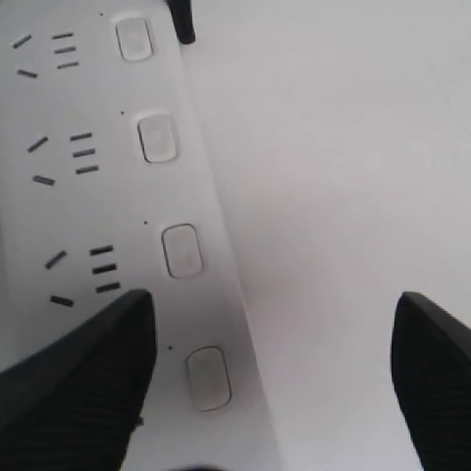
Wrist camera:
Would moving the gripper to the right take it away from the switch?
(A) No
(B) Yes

B

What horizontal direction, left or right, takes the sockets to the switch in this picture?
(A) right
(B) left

A

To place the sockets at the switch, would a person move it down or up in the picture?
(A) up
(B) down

B

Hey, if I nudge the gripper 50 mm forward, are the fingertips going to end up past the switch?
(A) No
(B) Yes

B

